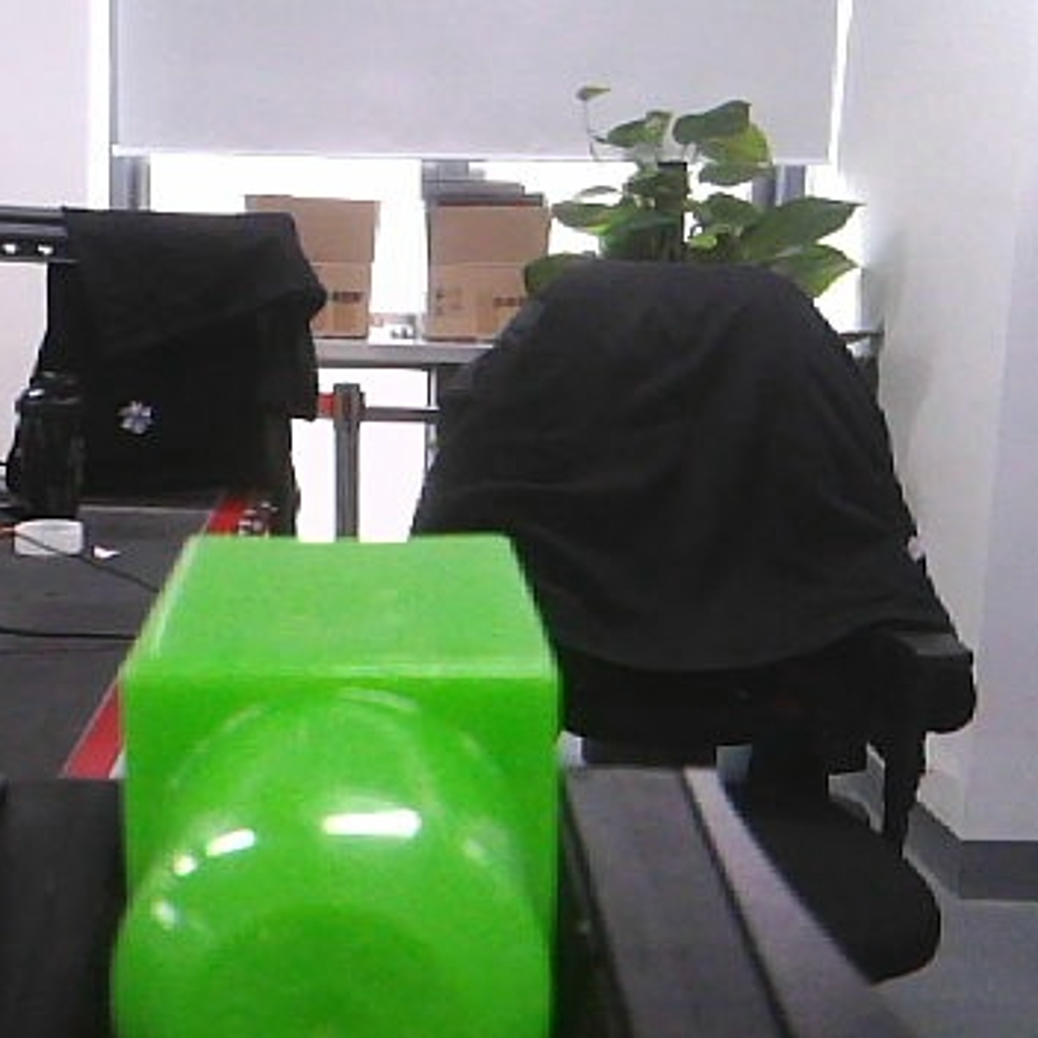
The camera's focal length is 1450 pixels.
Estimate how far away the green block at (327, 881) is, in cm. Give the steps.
Physical size ~ 2.7 cm
Edges: (125, 881), (555, 881)
Apparent size = 555 - 125 = 430 px
Distance from the camera = focal length * physical size / apparent size = 1450 * 2.7 / 430 = 9.1 cm
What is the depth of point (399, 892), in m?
0.083
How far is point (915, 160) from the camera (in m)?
2.681
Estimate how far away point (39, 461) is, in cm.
180.7
